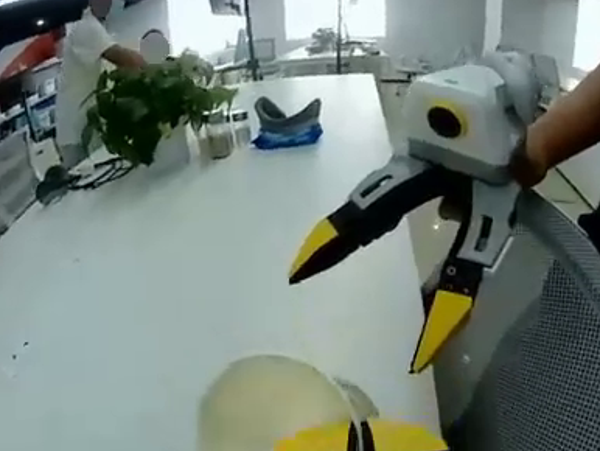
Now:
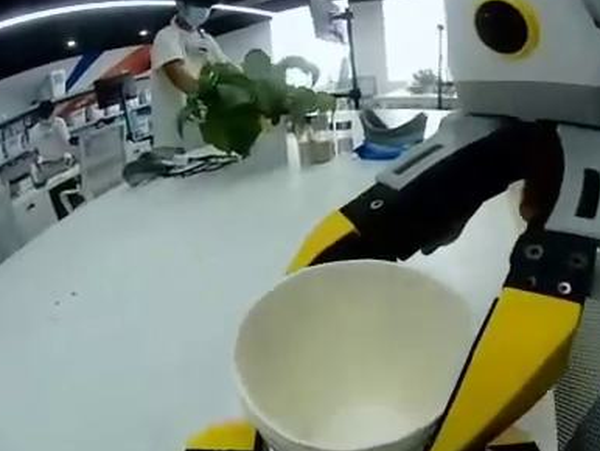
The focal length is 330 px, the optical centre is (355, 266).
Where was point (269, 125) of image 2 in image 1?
[169, 129]
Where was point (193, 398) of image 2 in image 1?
[162, 421]
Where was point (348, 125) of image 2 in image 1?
[245, 115]
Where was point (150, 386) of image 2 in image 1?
[125, 418]
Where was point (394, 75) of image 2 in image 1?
[292, 34]
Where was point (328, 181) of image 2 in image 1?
[231, 176]
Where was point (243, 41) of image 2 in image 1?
[138, 17]
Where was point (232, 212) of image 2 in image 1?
[146, 228]
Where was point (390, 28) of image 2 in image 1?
out of view
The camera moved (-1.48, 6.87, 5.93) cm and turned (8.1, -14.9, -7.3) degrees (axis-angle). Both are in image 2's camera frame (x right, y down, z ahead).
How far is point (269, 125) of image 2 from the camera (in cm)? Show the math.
Match in image 1: (169, 129)
Lens distortion: too large to triangulate
Depth by eye ~ 73.4 cm
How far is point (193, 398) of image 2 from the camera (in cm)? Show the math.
Match in image 1: (162, 421)
Lens distortion: too large to triangulate
Depth by eye ~ 22.8 cm
